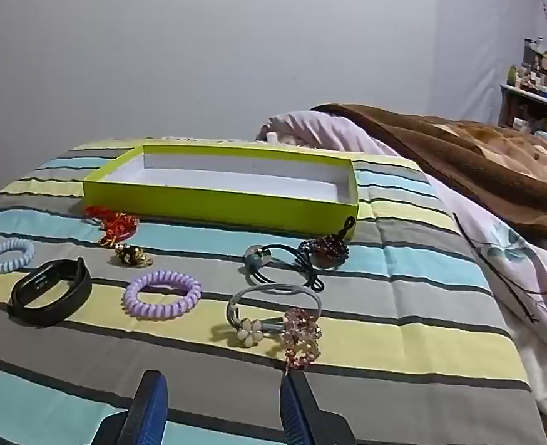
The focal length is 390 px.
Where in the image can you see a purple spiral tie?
[163,292]

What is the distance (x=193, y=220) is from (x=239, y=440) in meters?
0.240

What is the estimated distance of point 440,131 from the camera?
2.730 feet

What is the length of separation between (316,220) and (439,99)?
1914 mm

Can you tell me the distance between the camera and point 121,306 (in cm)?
24.5

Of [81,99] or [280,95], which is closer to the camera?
[81,99]

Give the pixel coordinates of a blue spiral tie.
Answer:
(8,254)

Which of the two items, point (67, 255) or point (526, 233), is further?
point (526, 233)

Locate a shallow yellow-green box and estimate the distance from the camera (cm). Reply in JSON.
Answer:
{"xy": [218, 198], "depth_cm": 35.0}

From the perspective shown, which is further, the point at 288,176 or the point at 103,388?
the point at 288,176

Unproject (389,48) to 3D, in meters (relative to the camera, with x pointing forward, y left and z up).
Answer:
(1.663, -0.570, 0.843)

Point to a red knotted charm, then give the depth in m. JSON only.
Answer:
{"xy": [114, 226], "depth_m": 0.335}

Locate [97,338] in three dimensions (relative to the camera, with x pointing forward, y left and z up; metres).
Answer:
(0.214, 0.109, -0.070)

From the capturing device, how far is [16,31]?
1044mm

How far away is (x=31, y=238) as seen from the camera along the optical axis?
324 millimetres

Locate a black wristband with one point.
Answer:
(50, 292)

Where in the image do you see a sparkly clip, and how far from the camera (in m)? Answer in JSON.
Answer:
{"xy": [274, 320], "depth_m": 0.238}

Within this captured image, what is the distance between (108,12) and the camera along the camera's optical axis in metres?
1.165

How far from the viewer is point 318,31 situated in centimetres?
150.5

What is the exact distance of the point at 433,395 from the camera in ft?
0.626

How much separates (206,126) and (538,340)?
4.486 ft

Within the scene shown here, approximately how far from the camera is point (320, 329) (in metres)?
0.240

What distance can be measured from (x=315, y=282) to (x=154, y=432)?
8.23 inches
